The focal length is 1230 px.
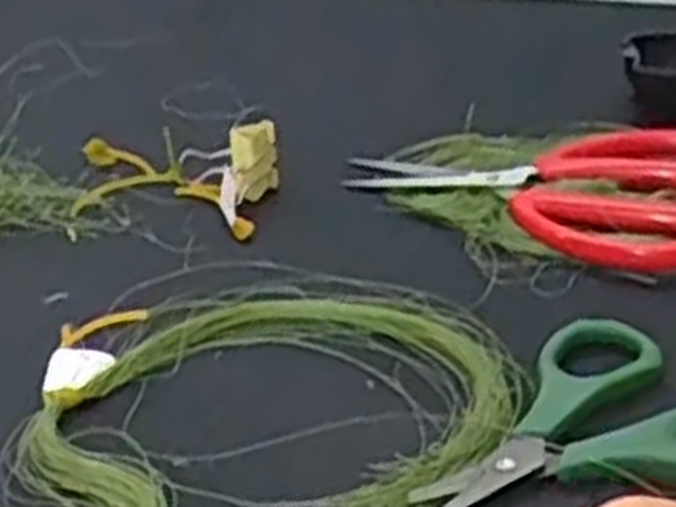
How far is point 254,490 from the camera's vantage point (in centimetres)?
30.6

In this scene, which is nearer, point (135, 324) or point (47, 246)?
point (135, 324)

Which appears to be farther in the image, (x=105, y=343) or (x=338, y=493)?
(x=105, y=343)

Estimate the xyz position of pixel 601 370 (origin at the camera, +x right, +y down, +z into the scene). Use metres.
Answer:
(0.072, 0.032, 0.342)

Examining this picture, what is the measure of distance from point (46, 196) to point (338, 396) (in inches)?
6.40

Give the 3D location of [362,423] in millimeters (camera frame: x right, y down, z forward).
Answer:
(6, 45, 322)

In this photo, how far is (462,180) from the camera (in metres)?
0.454

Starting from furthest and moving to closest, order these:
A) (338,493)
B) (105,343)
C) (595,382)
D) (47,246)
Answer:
(47,246), (105,343), (595,382), (338,493)

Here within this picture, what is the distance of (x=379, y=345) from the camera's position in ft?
1.192

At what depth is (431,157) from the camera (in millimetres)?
479

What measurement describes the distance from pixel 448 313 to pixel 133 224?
129 millimetres

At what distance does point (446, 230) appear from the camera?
431 millimetres

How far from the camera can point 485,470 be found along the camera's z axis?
0.308 metres

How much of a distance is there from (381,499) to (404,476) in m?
0.010

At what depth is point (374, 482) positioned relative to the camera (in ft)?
0.998

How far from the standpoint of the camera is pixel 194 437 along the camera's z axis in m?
0.327

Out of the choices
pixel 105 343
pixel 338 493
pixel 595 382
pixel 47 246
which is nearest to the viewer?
pixel 338 493

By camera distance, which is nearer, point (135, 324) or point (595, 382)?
point (595, 382)

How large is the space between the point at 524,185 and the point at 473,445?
0.150m

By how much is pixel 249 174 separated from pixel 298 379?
0.123 m

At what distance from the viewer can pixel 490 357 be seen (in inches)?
13.94

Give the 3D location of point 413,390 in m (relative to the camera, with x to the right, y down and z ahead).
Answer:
(0.021, 0.038, 0.343)

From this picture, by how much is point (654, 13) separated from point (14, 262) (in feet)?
1.116
